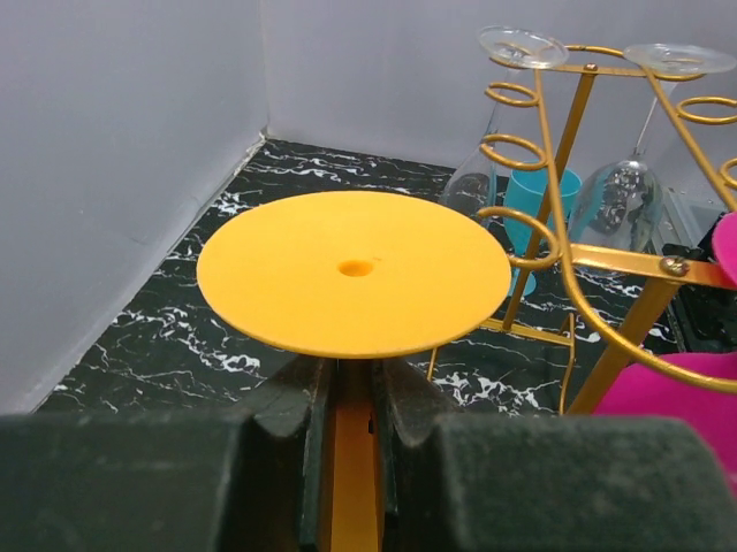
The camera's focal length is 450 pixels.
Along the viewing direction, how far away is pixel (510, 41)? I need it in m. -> 0.340 meters
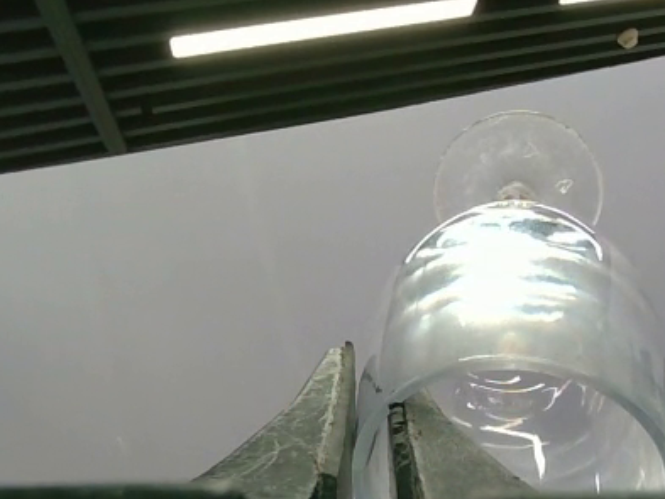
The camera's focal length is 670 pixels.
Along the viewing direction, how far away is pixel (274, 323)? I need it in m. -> 0.725 meters
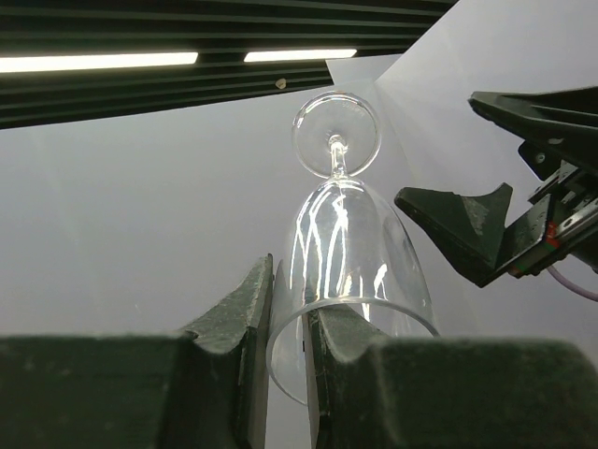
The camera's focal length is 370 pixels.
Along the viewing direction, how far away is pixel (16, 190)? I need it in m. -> 0.562 meters
